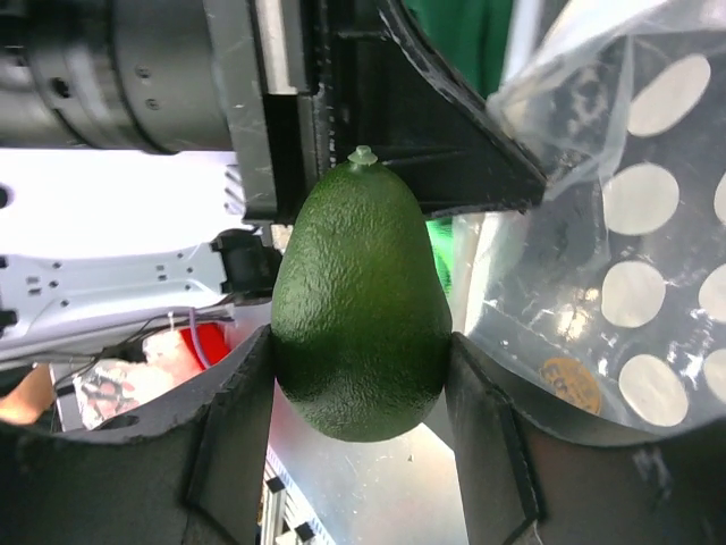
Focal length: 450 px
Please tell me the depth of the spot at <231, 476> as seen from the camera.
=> 0.09m
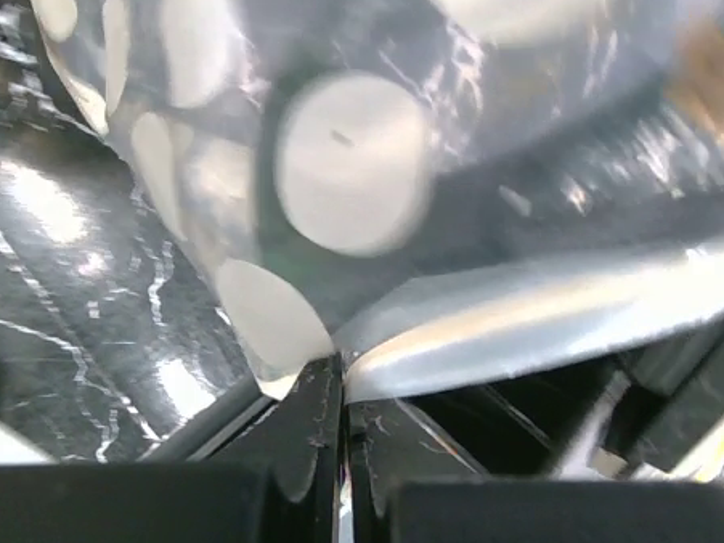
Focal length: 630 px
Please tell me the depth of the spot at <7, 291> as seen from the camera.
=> 0.25m
